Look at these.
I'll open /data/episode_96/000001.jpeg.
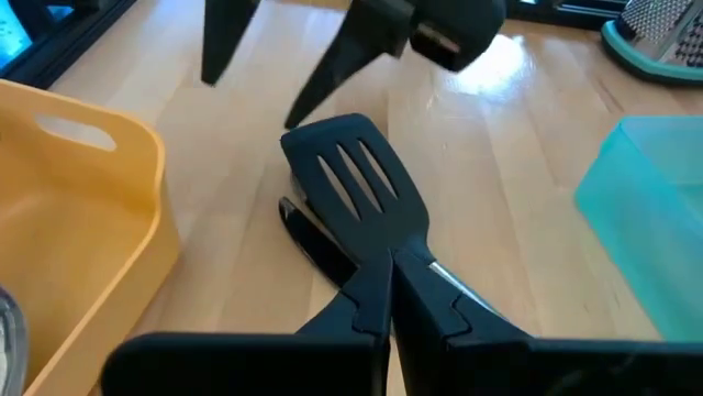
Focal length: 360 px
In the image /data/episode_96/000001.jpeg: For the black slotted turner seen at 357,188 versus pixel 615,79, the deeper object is pixel 615,79.
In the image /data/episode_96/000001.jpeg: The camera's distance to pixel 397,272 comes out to 3.4 in.
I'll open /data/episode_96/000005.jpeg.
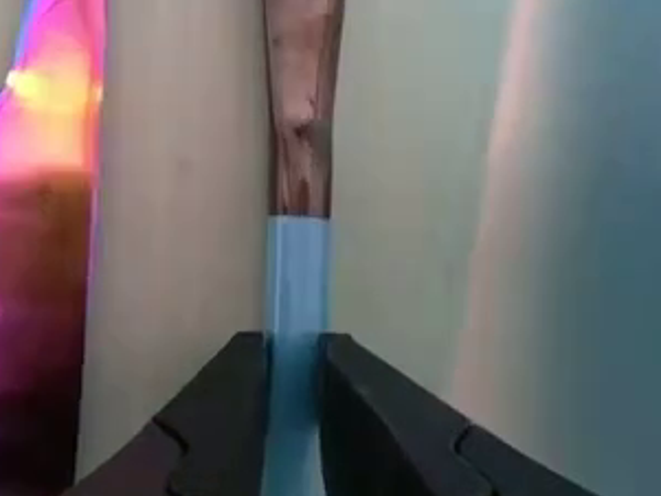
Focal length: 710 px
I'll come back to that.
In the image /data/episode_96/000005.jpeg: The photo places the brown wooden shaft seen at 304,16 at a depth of 4.3 in.
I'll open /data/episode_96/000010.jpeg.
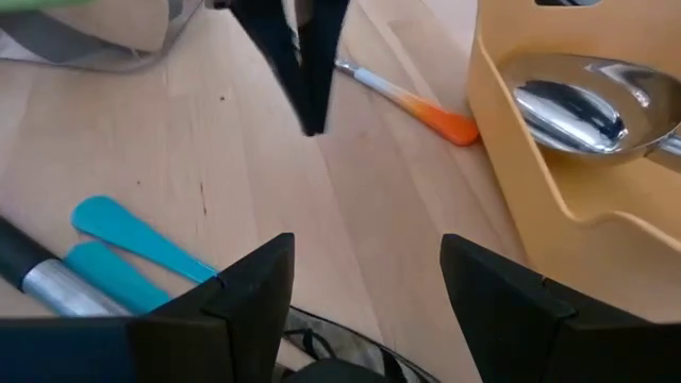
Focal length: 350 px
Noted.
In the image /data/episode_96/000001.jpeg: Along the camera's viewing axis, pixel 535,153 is 12.5 in out.
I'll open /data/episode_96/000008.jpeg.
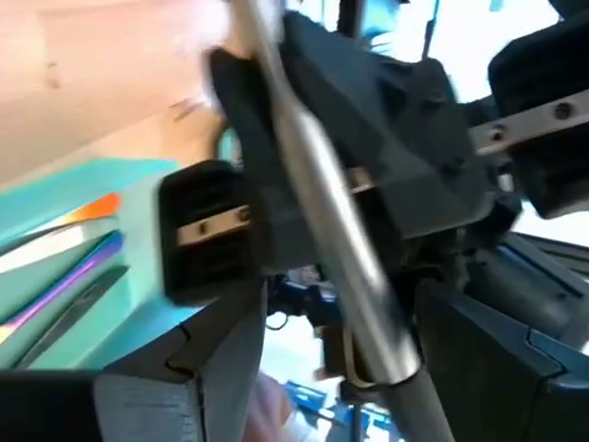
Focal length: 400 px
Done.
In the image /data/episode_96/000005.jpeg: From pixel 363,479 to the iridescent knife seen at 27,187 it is 2.3 in.
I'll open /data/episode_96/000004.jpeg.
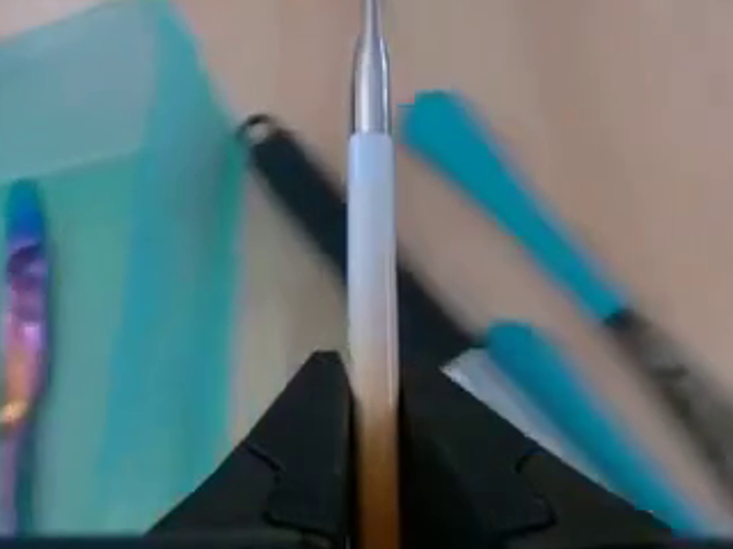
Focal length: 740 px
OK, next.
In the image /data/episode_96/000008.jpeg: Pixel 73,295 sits 13.3 in from the camera.
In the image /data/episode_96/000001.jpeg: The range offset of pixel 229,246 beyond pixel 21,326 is 2.8 in.
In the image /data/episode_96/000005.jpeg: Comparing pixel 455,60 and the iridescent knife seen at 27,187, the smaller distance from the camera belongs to the iridescent knife seen at 27,187.
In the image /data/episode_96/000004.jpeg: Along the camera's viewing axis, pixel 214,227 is 10.6 in out.
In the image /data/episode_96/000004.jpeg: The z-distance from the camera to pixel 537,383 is 8.1 in.
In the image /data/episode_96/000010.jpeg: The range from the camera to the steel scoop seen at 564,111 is 7.6 in.
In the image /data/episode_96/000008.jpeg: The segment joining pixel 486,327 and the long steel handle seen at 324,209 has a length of 2.1 in.
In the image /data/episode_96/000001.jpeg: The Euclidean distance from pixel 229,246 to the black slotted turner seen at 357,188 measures 3.6 in.
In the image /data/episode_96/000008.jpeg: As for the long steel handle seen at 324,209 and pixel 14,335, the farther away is pixel 14,335.
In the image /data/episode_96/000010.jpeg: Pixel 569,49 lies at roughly 9.5 in from the camera.
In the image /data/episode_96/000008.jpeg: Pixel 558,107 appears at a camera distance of 5.3 in.
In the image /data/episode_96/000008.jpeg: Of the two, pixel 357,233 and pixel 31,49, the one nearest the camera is pixel 357,233.
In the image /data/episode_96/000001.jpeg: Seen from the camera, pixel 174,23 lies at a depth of 15.1 in.
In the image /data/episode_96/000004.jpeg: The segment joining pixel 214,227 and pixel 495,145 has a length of 4.1 in.
